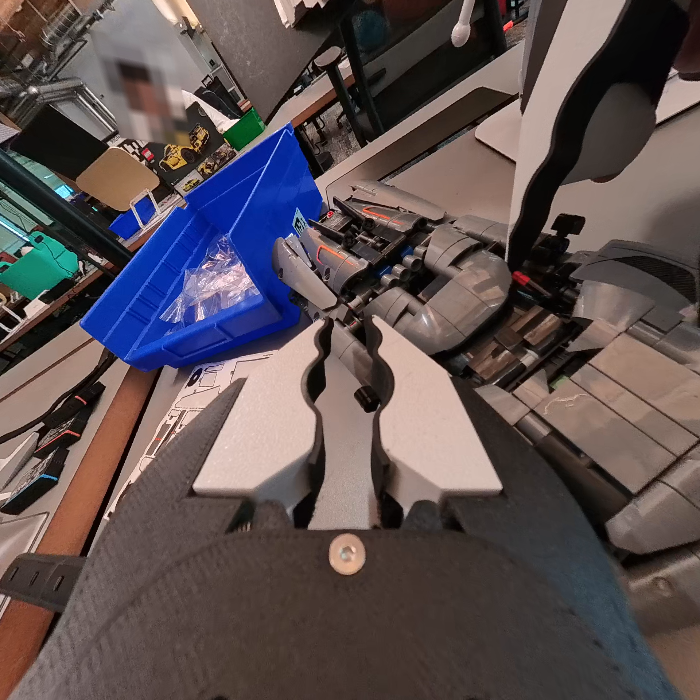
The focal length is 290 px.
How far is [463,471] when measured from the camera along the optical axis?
0.066 meters

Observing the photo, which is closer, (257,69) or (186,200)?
(257,69)

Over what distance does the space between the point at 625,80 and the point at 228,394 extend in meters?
0.181

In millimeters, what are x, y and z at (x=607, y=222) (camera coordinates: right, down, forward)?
(166, -82, 189)

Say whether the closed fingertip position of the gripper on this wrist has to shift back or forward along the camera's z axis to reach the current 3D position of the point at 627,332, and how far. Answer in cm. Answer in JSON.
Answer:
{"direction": "back", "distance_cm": 5.0}

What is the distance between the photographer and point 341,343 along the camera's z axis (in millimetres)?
168

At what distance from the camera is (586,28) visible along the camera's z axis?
0.099 m

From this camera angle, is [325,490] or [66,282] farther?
[66,282]

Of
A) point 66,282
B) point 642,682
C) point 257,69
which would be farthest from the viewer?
point 66,282

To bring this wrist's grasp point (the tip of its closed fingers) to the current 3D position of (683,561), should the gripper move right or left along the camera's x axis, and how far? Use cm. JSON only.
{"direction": "right", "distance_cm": 9.0}

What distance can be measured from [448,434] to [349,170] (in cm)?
50.5

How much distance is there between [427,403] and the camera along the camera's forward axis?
3.31 inches

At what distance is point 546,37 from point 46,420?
0.500m

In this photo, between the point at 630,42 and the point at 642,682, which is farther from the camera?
the point at 630,42

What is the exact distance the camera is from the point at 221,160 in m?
1.583

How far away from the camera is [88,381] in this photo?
1.268 ft

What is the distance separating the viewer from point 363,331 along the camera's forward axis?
0.170m

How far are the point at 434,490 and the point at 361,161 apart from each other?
1.713 ft

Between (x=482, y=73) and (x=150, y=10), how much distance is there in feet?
24.823

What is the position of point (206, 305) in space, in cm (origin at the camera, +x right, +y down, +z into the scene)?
(-16.8, -5.2, 34.5)

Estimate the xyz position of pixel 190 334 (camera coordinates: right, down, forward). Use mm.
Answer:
(-151, -15, 279)

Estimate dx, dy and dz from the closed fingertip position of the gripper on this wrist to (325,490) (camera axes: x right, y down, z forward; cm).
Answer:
(-1.5, 10.0, 2.6)

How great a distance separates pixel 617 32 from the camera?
3.65 inches

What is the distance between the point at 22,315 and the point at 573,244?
3.161 metres

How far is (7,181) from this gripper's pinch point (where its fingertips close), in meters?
0.837

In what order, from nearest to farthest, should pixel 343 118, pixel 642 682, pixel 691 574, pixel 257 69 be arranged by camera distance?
pixel 642 682 → pixel 691 574 → pixel 257 69 → pixel 343 118

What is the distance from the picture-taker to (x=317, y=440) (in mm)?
73
